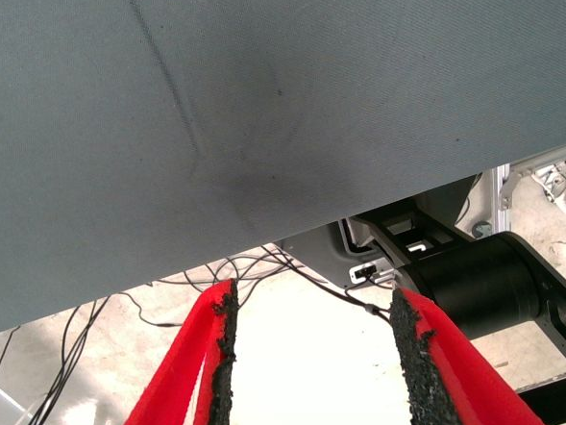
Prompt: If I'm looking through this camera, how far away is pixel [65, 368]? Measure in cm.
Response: Roughly 87.8cm from the viewpoint.

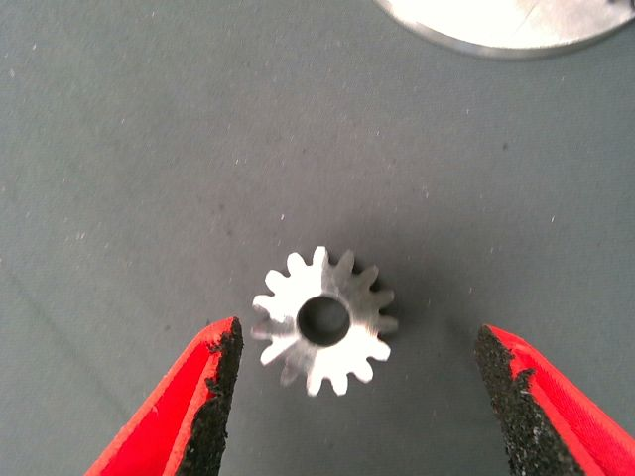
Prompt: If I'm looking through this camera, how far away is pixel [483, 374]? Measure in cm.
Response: Roughly 9.6cm from the viewpoint.

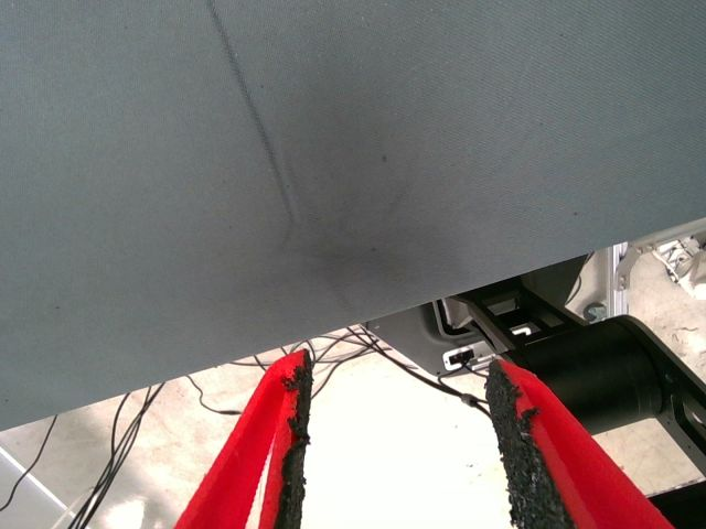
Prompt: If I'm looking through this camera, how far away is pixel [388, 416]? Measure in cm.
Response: Roughly 152.5cm from the viewpoint.

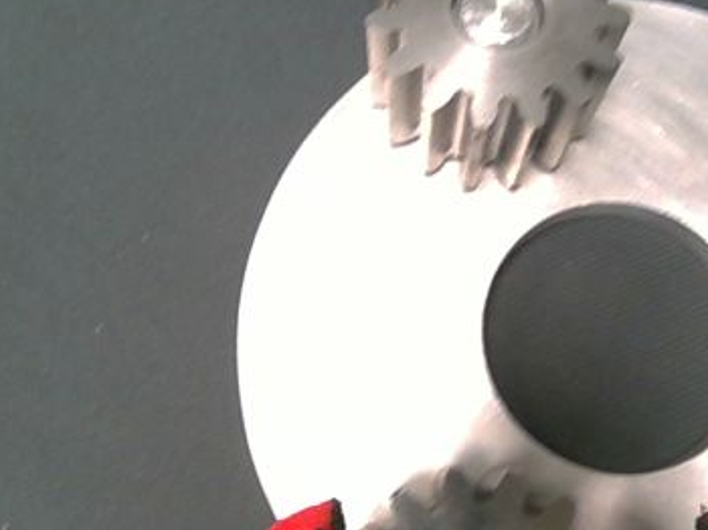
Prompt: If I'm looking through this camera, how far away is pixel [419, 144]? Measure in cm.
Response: Roughly 14.6cm from the viewpoint.

